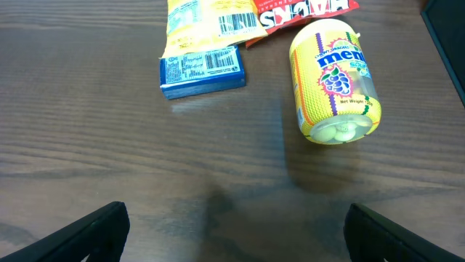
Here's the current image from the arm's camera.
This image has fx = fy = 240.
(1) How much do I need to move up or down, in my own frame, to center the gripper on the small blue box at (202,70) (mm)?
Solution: 27 millimeters up in the wrist view.
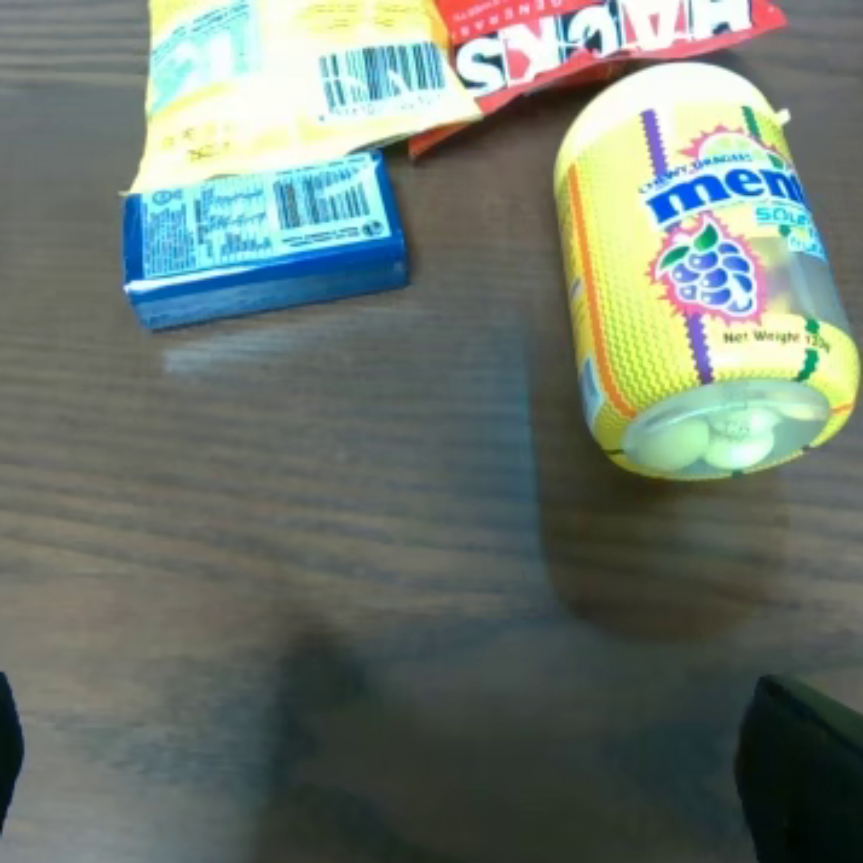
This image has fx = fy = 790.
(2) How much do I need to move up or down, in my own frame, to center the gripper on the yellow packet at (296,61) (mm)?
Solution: 70 millimeters up in the wrist view.
